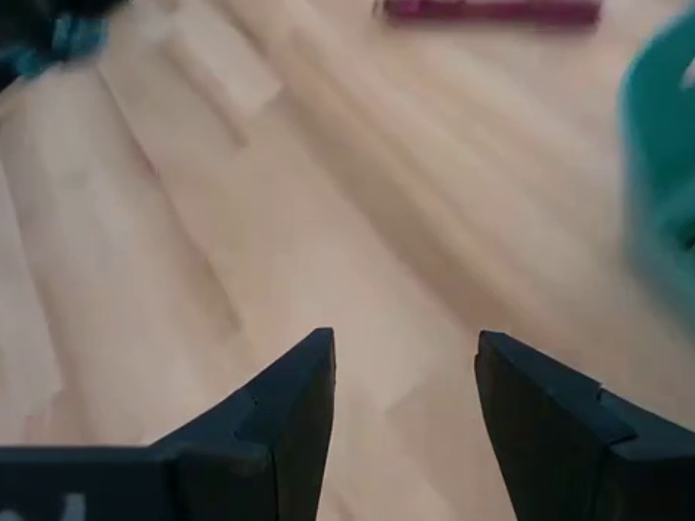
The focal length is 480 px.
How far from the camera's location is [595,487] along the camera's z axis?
0.060 m

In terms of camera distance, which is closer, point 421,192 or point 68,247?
point 421,192

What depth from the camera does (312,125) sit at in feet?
1.248

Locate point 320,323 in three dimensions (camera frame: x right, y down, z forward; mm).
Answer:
(-17, 40, 306)

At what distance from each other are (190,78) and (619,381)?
43.4 cm

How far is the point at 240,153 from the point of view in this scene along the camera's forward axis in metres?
0.395

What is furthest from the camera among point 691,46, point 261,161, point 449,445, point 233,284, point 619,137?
point 261,161

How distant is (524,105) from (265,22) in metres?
0.270

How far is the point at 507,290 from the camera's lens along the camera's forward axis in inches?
10.75

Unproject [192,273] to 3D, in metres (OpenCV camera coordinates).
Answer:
(-0.115, 0.009, 0.361)

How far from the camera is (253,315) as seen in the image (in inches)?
12.83

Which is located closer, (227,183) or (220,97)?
(227,183)

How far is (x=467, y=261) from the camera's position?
0.949 ft

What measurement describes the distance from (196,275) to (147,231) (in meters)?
0.072

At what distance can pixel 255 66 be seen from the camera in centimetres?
43.6

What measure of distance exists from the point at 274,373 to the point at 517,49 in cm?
34.2

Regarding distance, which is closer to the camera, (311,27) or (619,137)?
(619,137)

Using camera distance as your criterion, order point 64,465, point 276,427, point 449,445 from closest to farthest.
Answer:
point 64,465, point 276,427, point 449,445

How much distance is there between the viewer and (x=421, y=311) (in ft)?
0.938

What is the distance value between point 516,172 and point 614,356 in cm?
12.7

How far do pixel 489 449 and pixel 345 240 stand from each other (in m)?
0.158

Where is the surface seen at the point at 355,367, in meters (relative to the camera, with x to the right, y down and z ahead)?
(0.005, 0.064, 0.286)

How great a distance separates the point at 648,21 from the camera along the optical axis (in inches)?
12.38
